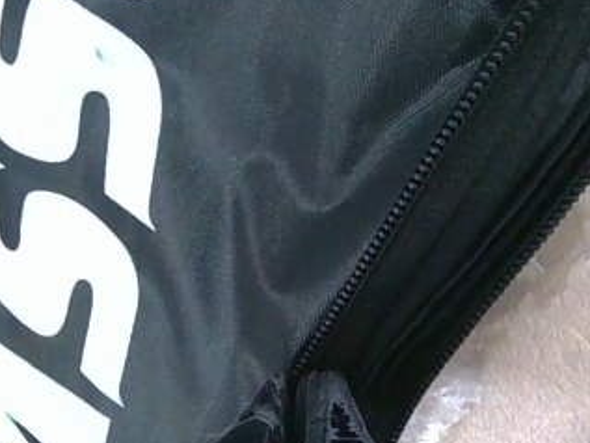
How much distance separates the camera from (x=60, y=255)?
180 mm

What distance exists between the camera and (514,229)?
0.438 feet

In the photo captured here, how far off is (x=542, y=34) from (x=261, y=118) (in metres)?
0.05

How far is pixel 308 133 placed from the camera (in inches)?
5.67

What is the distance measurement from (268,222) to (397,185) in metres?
0.03

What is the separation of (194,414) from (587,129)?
0.10 metres

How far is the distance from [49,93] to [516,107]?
9.5cm

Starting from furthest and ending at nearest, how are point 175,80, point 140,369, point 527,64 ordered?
point 140,369 > point 175,80 > point 527,64

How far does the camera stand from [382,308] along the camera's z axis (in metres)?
0.14

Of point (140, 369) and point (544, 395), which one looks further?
point (140, 369)

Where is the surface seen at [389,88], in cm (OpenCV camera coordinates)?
(1.6, -2.2, 13.5)

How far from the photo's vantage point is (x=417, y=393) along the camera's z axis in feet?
0.49

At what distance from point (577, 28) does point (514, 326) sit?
0.05 metres

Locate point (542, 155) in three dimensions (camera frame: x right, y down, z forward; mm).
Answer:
(41, -11, 129)

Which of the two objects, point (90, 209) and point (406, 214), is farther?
point (90, 209)

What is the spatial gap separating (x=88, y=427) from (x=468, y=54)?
0.12 metres

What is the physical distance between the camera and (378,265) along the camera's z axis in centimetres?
14.1

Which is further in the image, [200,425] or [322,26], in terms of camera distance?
[200,425]

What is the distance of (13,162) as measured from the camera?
0.18 m

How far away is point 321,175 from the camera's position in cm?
14.4

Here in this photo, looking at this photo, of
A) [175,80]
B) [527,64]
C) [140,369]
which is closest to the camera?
[527,64]

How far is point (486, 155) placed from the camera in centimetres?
13.1

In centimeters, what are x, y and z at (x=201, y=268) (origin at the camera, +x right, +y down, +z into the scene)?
(-1.8, 1.0, 16.3)
